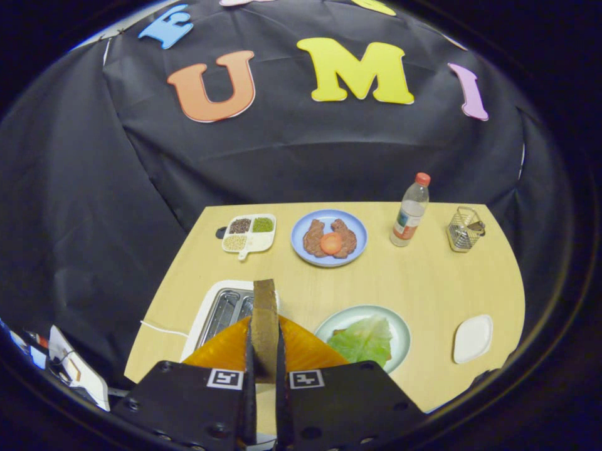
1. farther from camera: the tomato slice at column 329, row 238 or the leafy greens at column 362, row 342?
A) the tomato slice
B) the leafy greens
A)
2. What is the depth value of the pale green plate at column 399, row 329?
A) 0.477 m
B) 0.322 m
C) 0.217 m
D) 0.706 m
B)
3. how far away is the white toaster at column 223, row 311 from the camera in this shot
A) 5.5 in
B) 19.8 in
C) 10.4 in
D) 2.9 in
C)
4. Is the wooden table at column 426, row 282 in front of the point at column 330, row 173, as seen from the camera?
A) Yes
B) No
A)
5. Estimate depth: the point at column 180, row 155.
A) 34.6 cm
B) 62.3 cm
B)
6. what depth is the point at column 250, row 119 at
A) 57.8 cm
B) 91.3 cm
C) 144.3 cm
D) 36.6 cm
A)
